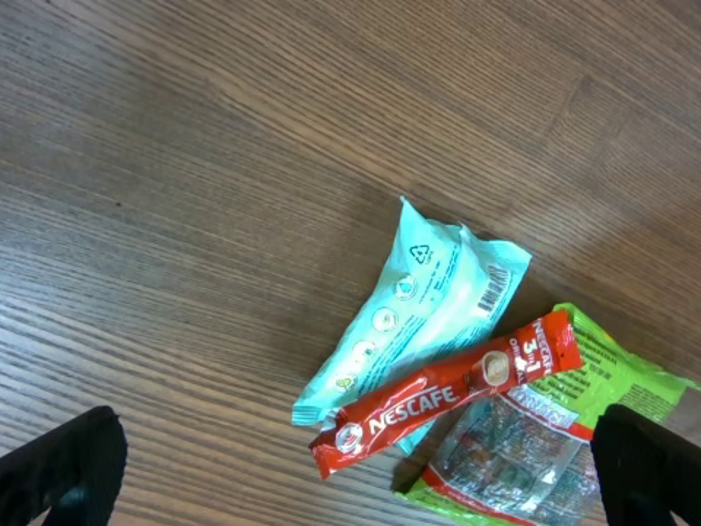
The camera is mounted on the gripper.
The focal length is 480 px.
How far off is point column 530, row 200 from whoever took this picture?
25.9 centimeters, roughly.
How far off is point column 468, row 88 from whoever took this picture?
23.4 centimeters, roughly.
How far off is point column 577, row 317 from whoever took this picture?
25.5 centimeters, roughly.
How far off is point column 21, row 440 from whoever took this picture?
23.9 centimeters, roughly.
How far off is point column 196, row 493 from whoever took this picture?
27.0 centimeters, roughly.
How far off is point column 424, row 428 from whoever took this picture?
26.7 centimeters, roughly.
